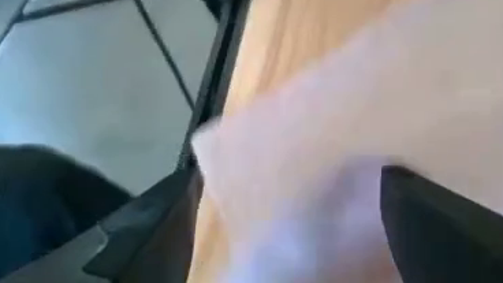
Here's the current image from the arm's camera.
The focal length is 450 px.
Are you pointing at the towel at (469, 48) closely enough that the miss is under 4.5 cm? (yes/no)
No.
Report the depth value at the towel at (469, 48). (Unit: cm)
18.9
